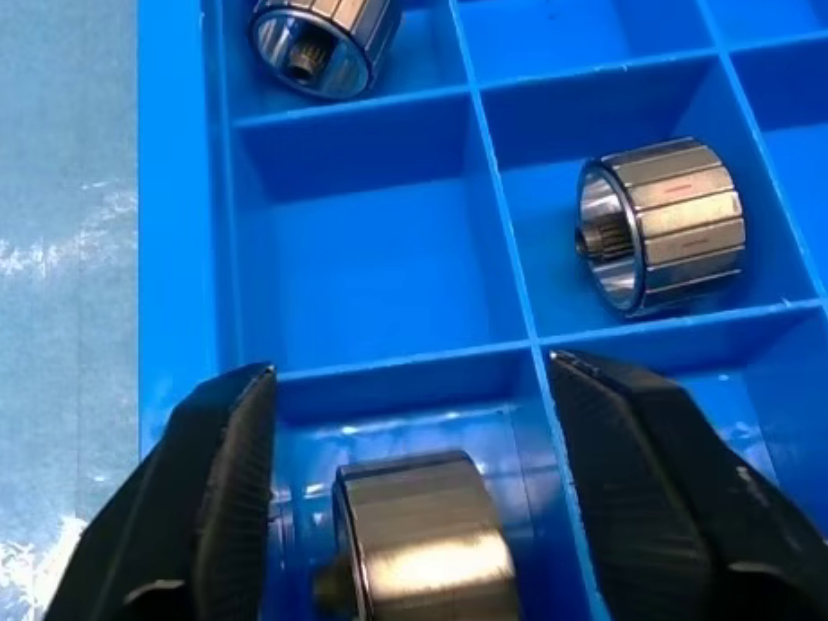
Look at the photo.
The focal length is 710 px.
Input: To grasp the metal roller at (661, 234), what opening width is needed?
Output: About 3.3cm across.
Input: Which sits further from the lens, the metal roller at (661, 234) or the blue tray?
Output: The blue tray.
